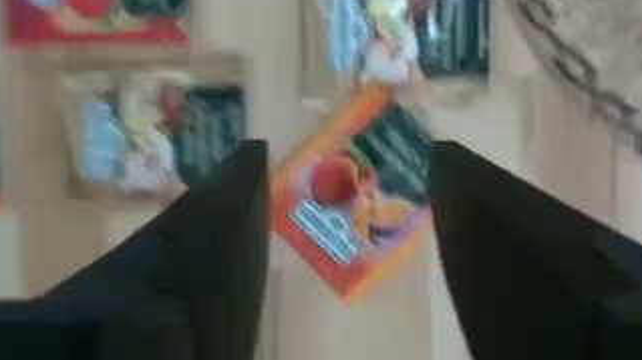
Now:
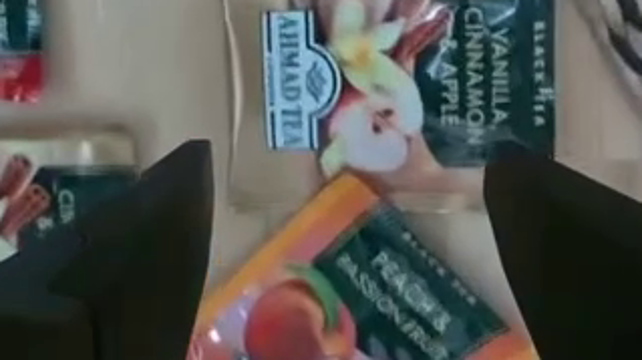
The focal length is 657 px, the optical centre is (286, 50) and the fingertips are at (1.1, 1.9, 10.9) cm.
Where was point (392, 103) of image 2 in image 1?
[401, 44]
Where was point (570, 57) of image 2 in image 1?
[498, 16]
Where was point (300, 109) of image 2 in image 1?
[348, 47]
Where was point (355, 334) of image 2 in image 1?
[377, 179]
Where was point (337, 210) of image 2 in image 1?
[367, 107]
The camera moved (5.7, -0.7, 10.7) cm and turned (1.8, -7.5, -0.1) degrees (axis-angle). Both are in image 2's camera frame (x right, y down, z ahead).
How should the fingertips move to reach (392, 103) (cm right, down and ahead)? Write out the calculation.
In image 1: (401, 44)
Lens distortion: small
With the camera's turn undone = (401, 44) rotated by (-1.8, 7.5, 0.1) degrees = (492, 65)
Disparity in x = 492 - 392 = 100 px
Pixels from centre = 492 - 286 = 206 px
Depth = (focal length * move right - pixels from centre * move ahead) / disparity = (657 * 5.7 - 206 * 10.7) / 100 = (3744.9 - 2204.2) / 100 = 1540.7 / 100 = 15.4 cm
Right of the camera = (x - centre x) * depth / focal length = (392 - 286) * 15.4 / 657 = 2.5 cm
Down from the camera = (y - centre y) * depth / focal length = (103 - 50) * 15.4 / 657 = 1.2 cm
Offset = (right, down, depth) - fingertips = (2.5, 1.2, 15.4) - (1.1, 1.9, 10.9) = (1.4, -0.7, 4.5) cm
Would the fingertips close on that exact spot? no
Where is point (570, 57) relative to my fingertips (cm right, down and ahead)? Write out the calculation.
In image 1: (498, 16)
Lens distortion: small, but the shift is too small to rely on once the turn is undone
Depth ~ 14.9 cm
Right of the camera = (x - centre x) * depth / focal length = (570 - 286) * 14.9 / 657 = 6.4 cm
Down from the camera = (y - centre y) * depth / focal length = (57 - 50) * 14.9 / 657 = 0.2 cm
Offset = (right, down, depth) - fingertips = (6.4, 0.2, 14.9) - (1.1, 1.9, 10.9) = (5.3, -1.7, 4.0) cm
Would the fingertips close on that exact spot? no
